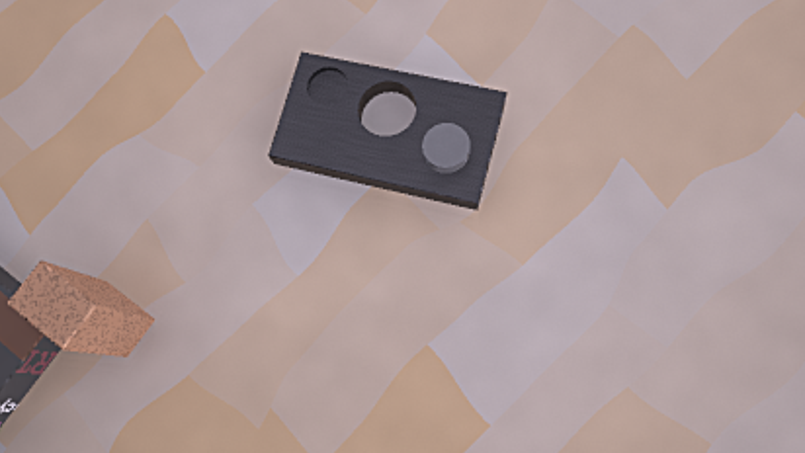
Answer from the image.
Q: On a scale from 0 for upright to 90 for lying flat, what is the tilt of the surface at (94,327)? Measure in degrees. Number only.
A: 1
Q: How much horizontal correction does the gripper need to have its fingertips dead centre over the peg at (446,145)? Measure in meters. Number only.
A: 0.143
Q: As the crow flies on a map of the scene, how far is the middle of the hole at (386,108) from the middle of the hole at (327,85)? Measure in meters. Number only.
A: 0.033
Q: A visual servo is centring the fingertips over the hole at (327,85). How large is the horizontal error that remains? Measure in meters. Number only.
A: 0.187
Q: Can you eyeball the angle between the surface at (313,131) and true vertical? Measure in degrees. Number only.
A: 90
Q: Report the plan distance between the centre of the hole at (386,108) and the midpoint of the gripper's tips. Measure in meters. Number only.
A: 0.168
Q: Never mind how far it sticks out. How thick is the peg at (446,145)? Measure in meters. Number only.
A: 0.022
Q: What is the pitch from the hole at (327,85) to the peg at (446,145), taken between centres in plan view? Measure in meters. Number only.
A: 0.070
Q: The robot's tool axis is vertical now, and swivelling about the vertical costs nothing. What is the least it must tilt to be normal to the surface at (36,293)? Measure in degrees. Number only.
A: 0
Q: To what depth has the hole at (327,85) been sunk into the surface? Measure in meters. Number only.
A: 0.004
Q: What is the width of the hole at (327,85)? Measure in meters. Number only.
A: 0.021
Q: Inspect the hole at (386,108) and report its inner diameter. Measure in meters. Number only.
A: 0.029
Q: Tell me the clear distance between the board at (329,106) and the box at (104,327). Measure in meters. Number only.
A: 0.099
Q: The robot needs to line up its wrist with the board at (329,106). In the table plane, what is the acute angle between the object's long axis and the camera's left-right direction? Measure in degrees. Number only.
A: 15
